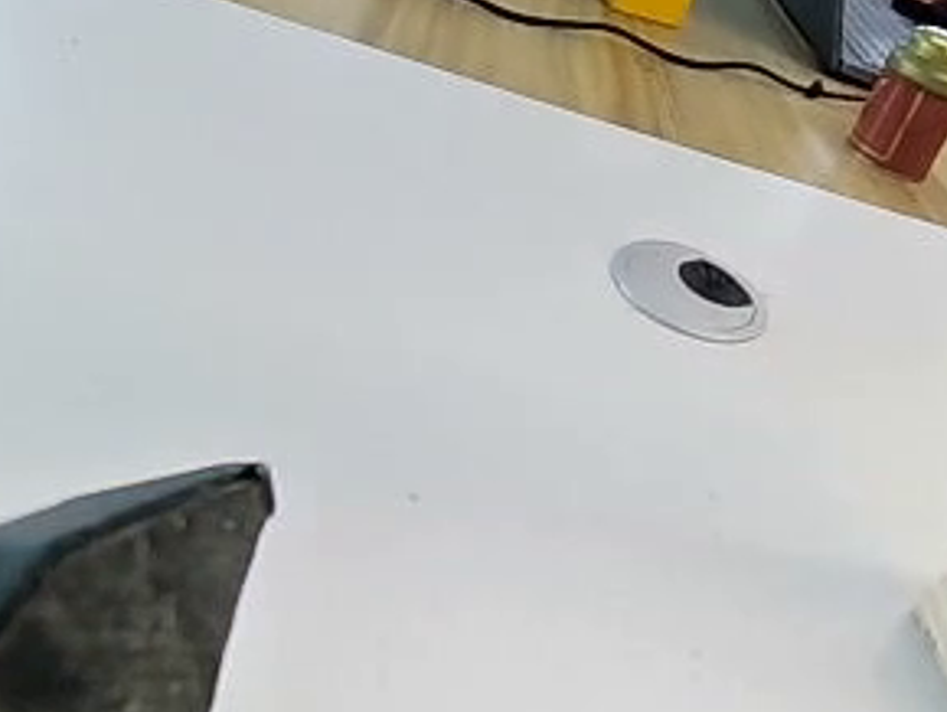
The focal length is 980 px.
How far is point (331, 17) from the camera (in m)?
0.45
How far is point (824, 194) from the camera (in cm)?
45.4
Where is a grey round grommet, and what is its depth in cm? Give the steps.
Location: (667, 282)
Opposite edges: (615, 255), (761, 328)
Span in the image = √((761 - 615)² + (328 - 255)²) = 163 px
Physical span ≈ 5.6 cm
Distance from the camera = focal length × physical span / span in the image = 980 × 5.6 / 163 = 33.7 cm
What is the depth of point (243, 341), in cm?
24.4
